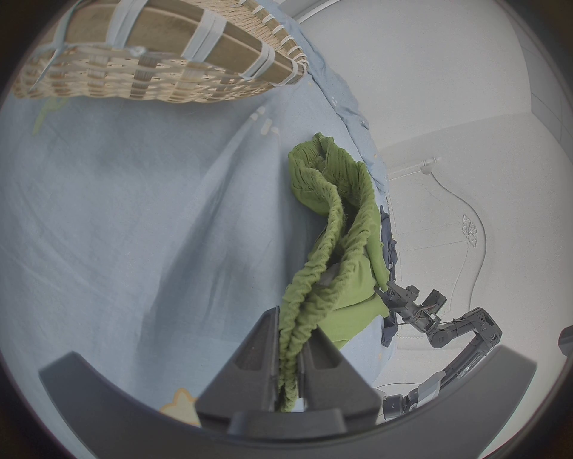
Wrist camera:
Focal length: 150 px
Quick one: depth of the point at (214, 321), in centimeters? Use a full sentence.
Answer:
Along the camera's viewing axis, the point at (214, 321) is 8.2 cm out.
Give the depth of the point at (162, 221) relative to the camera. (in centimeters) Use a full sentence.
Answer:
Relative to the camera, the point at (162, 221) sits at a depth of 7.1 cm.
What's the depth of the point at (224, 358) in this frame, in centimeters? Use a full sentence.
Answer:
The point at (224, 358) sits 8.0 cm from the camera.
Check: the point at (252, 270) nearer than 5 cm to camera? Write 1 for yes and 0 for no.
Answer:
0
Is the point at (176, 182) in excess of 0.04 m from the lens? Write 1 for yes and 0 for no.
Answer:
1
